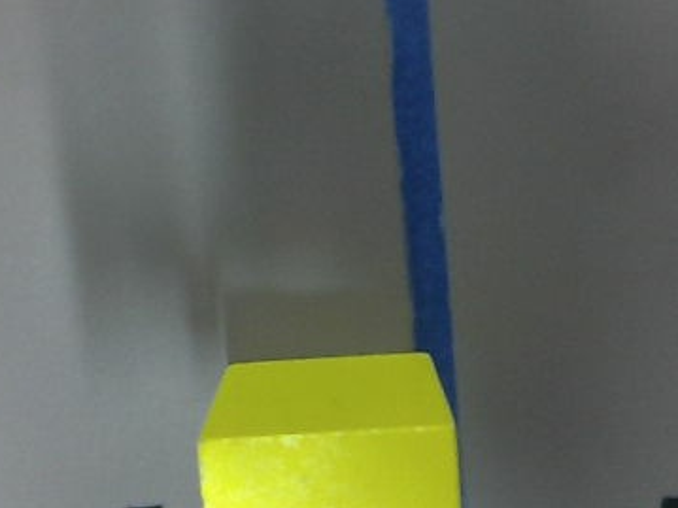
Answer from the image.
Looking at this photo, what's the depth of point (391, 401), in m? Round it. Just the number. -> 0.19
Looking at this photo, what's the depth of point (646, 450), in m? Round it. Just the number. -> 0.22
Looking at this photo, what's the depth of point (420, 104), in m? Round it. Just the number. -> 0.21
Looking at this photo, what's the depth of point (257, 153), in m? Round it. Just the number. -> 0.21
Looking at this photo, what's the depth of point (337, 267), in m? Round it. Just the number. -> 0.21
Looking at this photo, what's the depth of point (314, 442), in m? Round it. Just the number. -> 0.17
Work out how far point (463, 399) is from the camera's viewpoint. Use m. Round it. Just the number. -> 0.22
